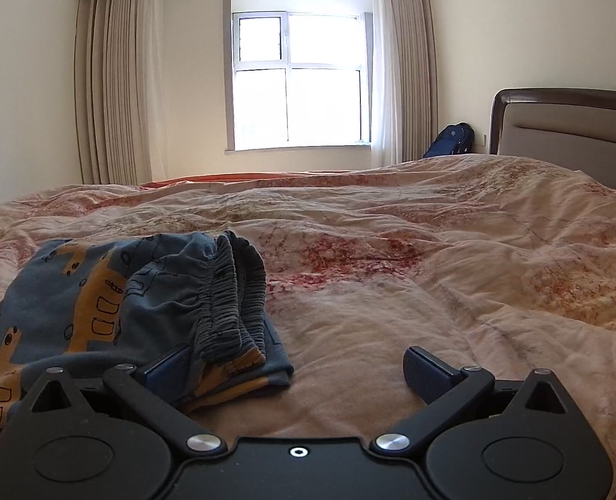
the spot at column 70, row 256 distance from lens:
0.21 m
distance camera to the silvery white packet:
Not visible
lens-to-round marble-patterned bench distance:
Not visible
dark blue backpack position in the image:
column 451, row 141
